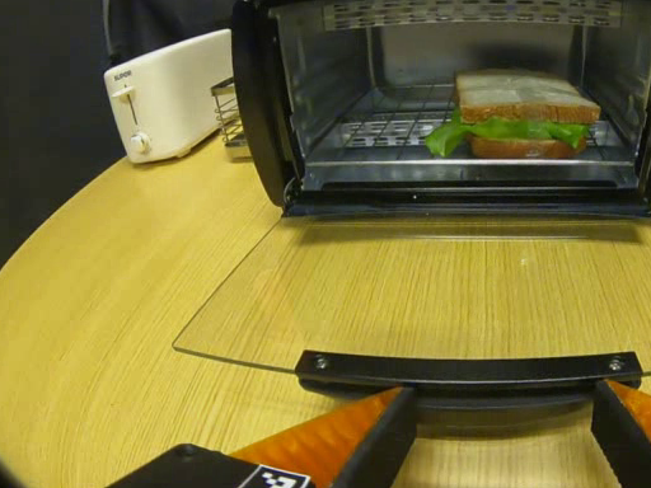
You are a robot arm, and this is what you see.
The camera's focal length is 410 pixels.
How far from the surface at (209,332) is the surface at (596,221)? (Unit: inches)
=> 11.9in.
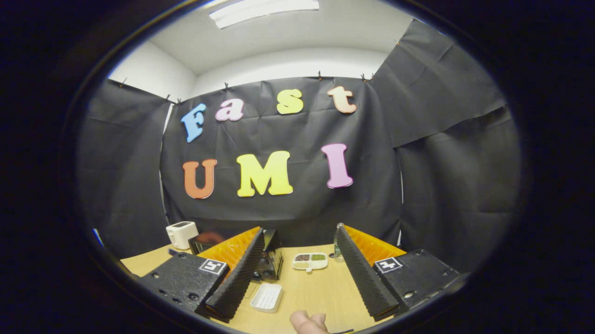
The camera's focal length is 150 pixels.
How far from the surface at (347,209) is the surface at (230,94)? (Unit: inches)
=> 52.4in.
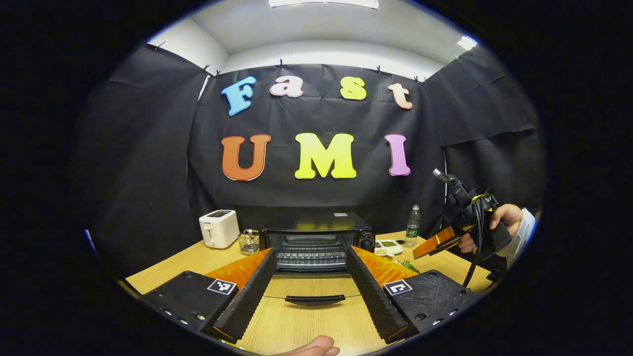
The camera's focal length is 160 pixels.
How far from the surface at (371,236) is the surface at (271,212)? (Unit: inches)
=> 23.7in.
